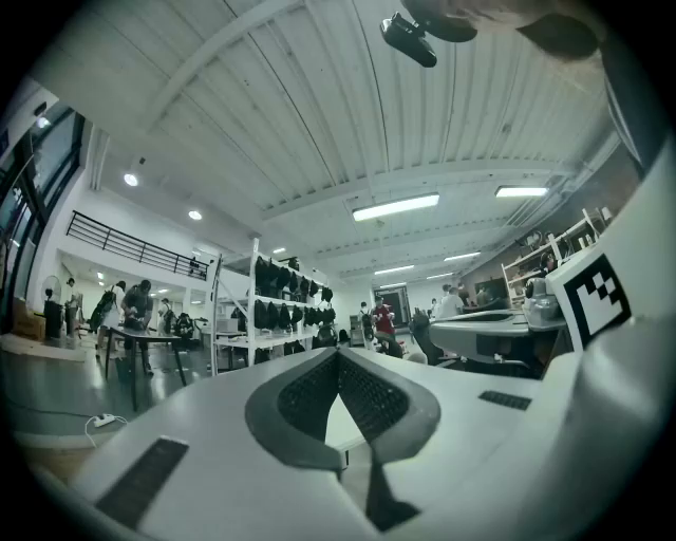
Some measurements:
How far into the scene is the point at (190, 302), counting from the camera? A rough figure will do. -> 17 feet
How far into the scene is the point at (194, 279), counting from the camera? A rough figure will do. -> 18 feet
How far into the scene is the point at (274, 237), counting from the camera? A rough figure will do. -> 9 feet
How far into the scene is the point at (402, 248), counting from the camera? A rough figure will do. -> 14 feet
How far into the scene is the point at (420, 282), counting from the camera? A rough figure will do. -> 18 feet
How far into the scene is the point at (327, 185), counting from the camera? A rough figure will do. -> 7 feet
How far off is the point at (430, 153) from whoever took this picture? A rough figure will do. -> 5 feet
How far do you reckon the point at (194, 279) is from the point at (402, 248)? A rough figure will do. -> 27 feet
